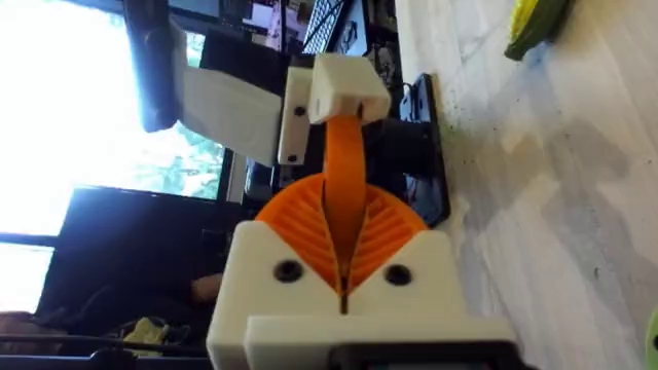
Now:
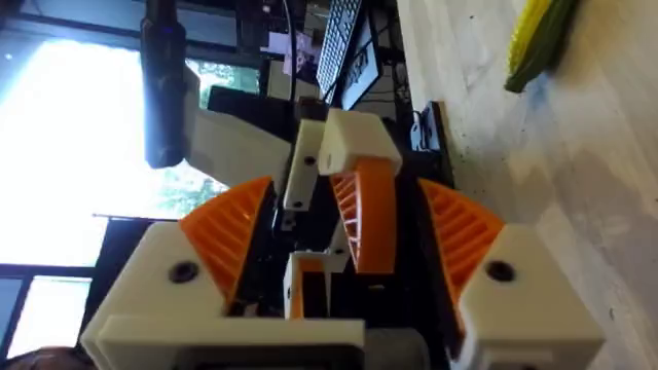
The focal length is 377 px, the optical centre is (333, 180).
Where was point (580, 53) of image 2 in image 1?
[582, 22]
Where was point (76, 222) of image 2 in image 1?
[39, 188]
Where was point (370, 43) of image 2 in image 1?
[361, 18]
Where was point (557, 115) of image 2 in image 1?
[554, 84]
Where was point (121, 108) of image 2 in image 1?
[92, 71]
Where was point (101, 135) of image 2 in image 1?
[68, 98]
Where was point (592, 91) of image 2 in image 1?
[592, 59]
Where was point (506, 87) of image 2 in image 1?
[506, 54]
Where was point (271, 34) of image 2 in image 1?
[255, 6]
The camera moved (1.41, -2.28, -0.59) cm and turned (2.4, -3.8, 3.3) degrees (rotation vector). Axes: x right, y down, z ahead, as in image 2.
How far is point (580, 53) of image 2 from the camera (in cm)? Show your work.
In image 1: (582, 22)
Lens distortion: small
Without the rotation = (582, 22) rotated by (-2.4, 3.8, -3.3) degrees = (605, 18)
Disparity in y = 18 - 53 = -35 px
Pixels from centre = 18 - 180 = -162 px
Depth = (focal length × move down - pixels from centre × move ahead) / disparity = (377 × (-2.28) - (-162) × (-0.59)) / (-35) = (-859.56 - 95.58) / (-35) = -955.14 / (-35) = 27.3 cm
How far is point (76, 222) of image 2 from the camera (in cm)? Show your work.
In image 1: (39, 188)
Lens distortion: small
Without the rotation = (39, 188) rotated by (-2.4, 3.8, -3.3) degrees = (78, 219)
Disparity in y = 219 - 222 = -3 px, too small to triangulate
Depth ≈ 232.3 cm
